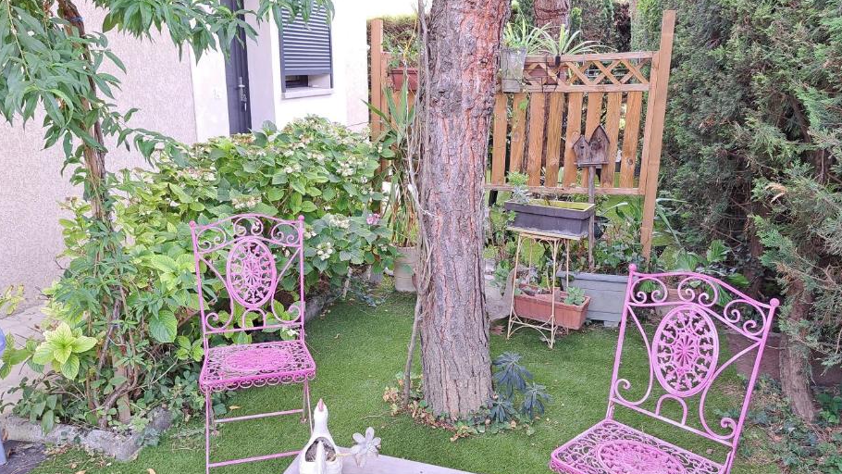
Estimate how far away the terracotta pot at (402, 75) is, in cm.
512.9
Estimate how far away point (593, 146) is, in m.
4.50
